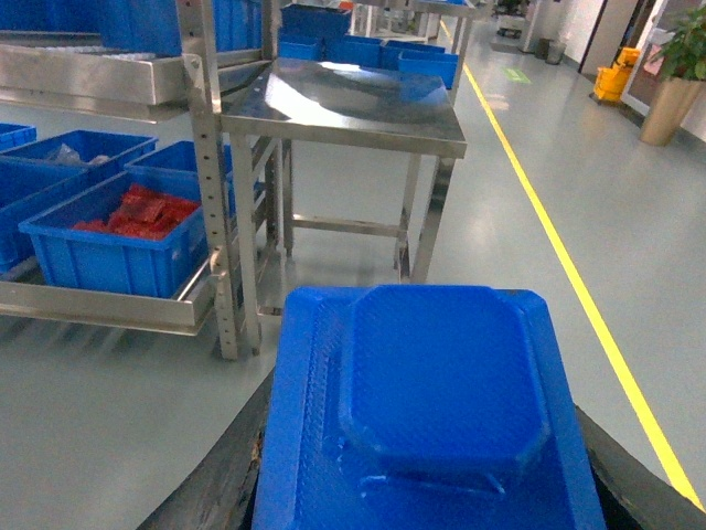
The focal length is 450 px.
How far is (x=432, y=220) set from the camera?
3.542 ft

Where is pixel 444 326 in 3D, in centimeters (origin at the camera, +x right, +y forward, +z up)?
(1.3, 7.1, -0.8)

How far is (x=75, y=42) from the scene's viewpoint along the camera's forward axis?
3.937ft

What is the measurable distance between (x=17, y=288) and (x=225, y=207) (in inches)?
21.02

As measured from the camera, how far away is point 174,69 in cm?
83.1

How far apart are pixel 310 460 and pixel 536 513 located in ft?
0.108

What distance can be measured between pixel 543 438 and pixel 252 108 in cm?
106.5

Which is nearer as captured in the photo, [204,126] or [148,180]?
[204,126]

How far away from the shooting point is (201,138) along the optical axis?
944mm

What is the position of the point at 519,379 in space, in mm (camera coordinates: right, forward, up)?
(23, 67, -16)

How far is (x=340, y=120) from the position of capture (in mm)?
1000

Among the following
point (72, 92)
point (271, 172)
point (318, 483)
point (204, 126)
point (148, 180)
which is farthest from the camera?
point (271, 172)

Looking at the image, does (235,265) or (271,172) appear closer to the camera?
(235,265)

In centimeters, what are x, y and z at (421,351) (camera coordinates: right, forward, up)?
(0.9, 6.8, -1.2)

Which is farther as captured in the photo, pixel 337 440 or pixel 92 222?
pixel 92 222

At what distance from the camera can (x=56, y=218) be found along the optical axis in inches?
43.70

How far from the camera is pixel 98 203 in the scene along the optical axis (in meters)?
1.268

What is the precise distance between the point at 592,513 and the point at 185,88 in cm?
99.1

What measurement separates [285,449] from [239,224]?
43.78 inches

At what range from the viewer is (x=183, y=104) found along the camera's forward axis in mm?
898

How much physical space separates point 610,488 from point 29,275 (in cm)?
139.1

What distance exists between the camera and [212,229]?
42.77 inches

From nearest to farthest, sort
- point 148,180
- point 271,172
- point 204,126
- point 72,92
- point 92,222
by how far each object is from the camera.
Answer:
point 72,92 < point 204,126 < point 92,222 < point 148,180 < point 271,172
